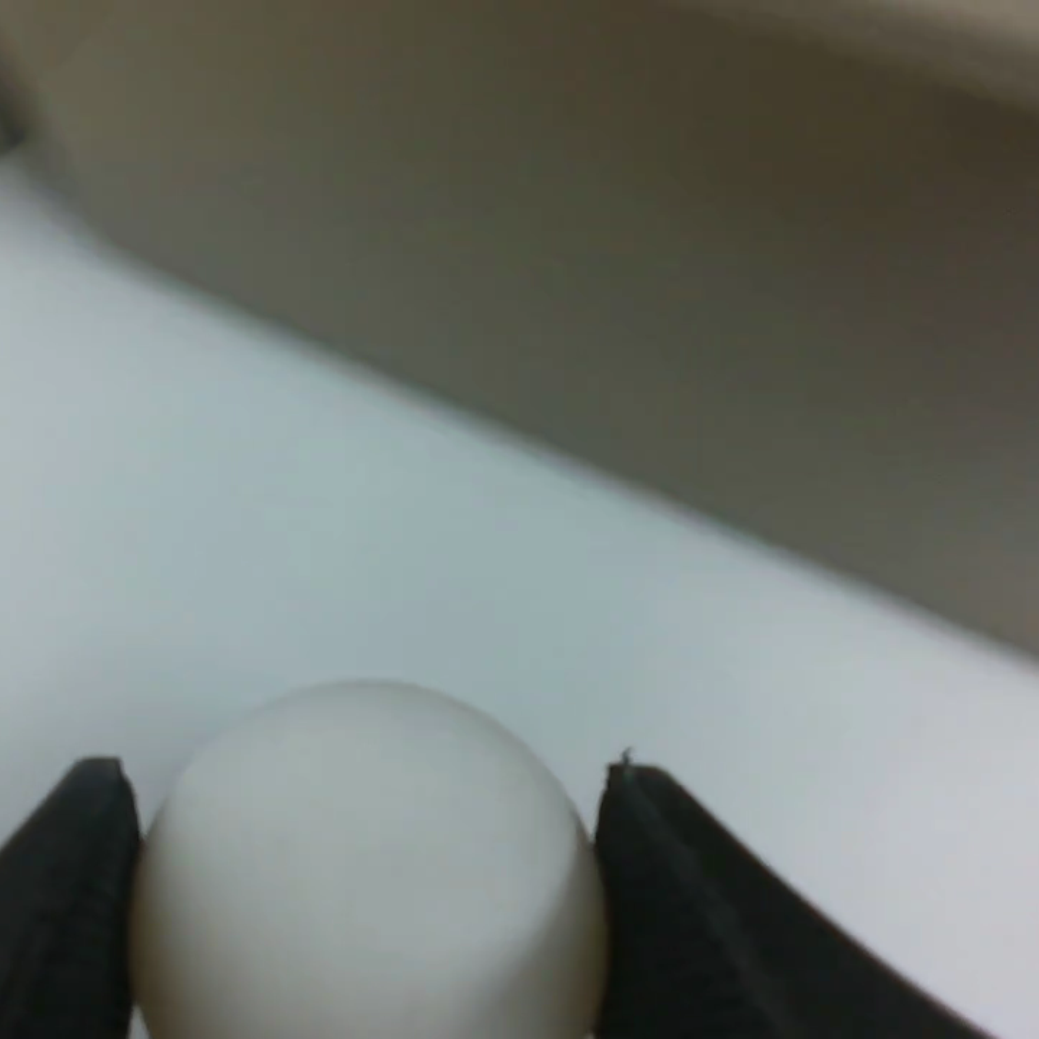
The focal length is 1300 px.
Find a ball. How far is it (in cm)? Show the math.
Pixel: (368, 885)
Opposite edges: (140, 860), (593, 860)
Size in the image = 593 - 140 = 453 px
True size ~ 3.6 cm
Depth = focal length * true size / size in the image = 1300 * 3.6 / 453 = 10.3 cm
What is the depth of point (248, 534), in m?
0.17
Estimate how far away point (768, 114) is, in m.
0.11
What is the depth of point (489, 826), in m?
0.10
